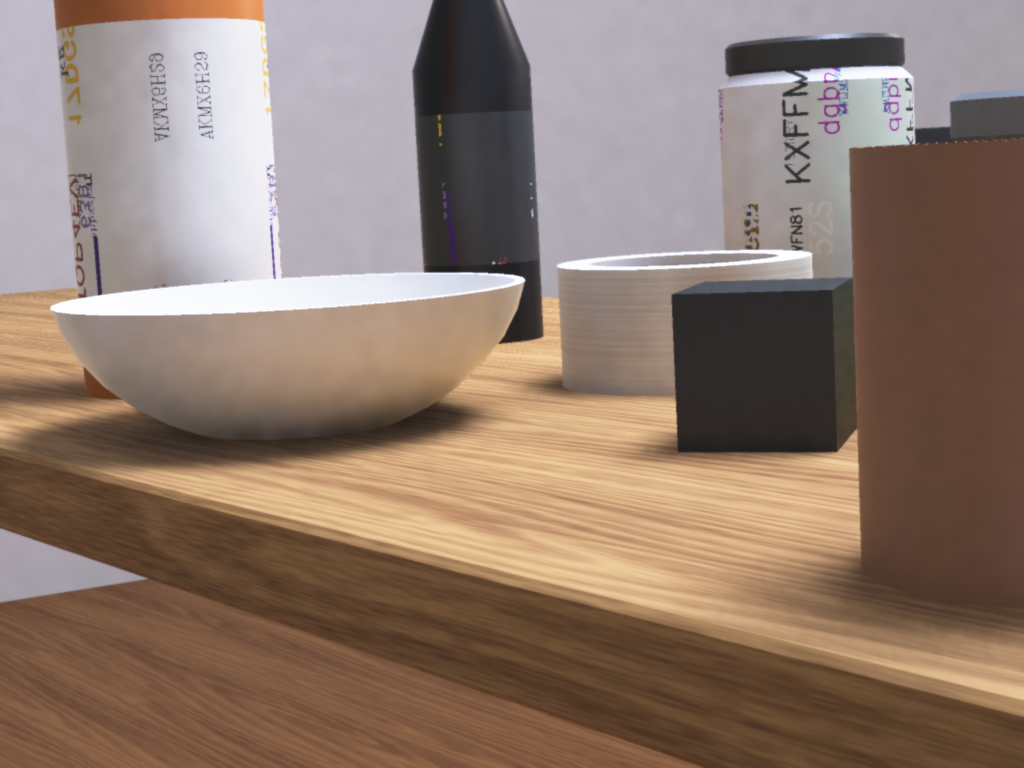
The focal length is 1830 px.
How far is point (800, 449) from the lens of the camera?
54.6cm

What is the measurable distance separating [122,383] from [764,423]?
21.7cm

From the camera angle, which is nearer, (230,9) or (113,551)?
(113,551)

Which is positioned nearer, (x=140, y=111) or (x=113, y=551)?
(x=113, y=551)

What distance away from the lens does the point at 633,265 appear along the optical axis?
0.76m

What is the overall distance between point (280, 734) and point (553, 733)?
1.356 ft

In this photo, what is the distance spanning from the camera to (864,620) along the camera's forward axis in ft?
1.15

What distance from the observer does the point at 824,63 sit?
2.639ft

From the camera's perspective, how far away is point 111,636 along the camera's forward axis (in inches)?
133.22

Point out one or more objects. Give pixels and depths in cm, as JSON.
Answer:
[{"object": "cube", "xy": [765, 365], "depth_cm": 54.6}]

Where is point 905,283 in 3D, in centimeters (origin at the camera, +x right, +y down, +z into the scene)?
(7.8, -2.0, 36.1)

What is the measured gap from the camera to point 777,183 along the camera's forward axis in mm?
814

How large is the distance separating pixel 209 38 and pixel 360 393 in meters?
0.22

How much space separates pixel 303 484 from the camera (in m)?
0.54

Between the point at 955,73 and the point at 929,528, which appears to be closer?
the point at 929,528

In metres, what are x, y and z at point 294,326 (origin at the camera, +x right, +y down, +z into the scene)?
(-0.069, -0.018, 0.578)

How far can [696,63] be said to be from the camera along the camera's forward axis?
4.42 meters

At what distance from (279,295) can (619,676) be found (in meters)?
0.39
